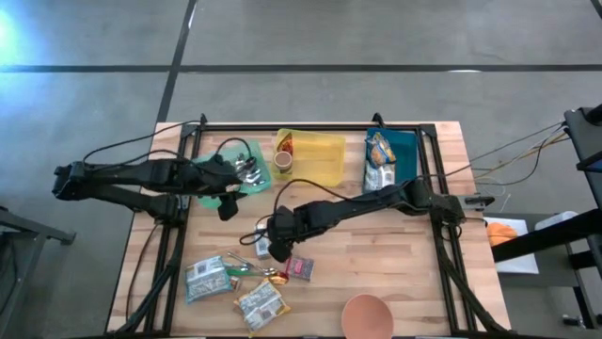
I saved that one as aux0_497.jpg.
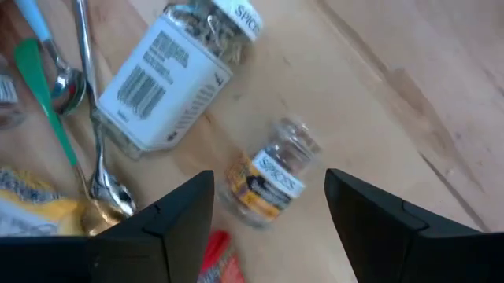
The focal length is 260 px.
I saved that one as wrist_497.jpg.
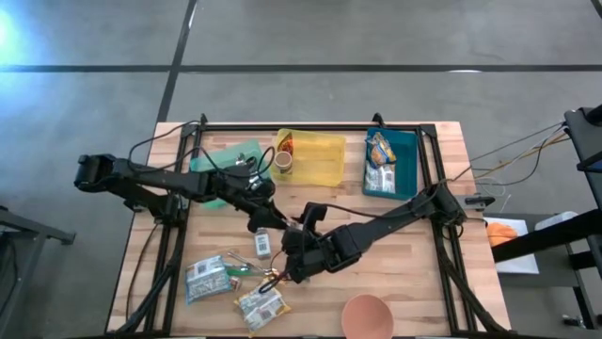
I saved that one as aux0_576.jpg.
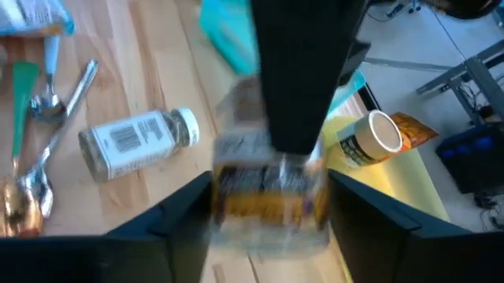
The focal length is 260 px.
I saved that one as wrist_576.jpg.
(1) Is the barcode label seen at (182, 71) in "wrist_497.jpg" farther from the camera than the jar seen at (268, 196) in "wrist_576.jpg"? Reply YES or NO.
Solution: YES.
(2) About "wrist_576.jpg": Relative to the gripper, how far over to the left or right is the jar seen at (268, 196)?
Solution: Left: 0.5 cm.
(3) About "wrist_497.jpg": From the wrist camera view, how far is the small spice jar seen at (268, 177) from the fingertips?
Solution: 2.0 cm.
